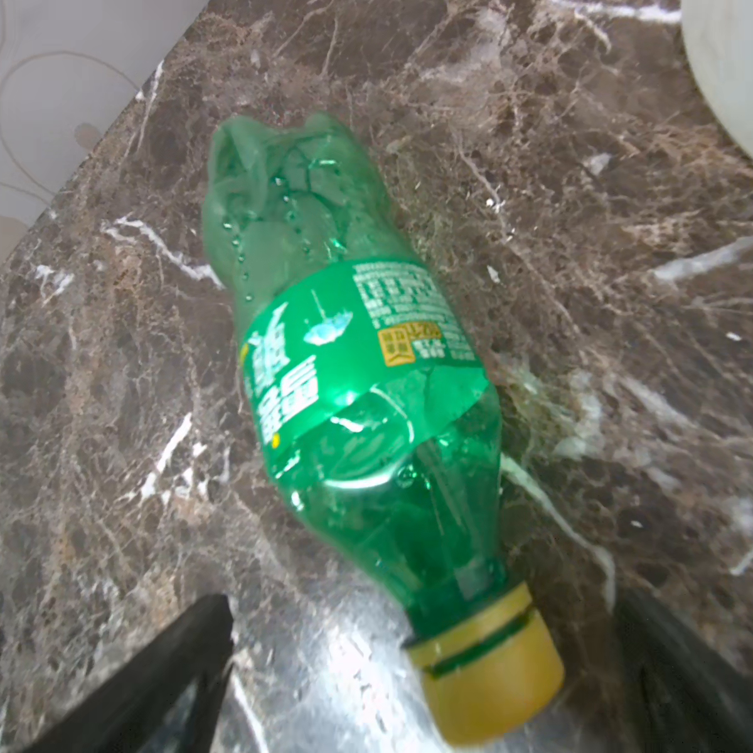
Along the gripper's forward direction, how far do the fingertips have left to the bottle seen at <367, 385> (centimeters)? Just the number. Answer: 1.8
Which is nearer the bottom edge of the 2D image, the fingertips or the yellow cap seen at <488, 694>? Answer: The yellow cap seen at <488, 694>
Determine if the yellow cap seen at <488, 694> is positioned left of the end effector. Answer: Nope
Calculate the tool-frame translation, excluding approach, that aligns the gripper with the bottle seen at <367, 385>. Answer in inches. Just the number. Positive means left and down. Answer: +0.4, -1.8
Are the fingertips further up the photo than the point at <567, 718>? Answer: Yep
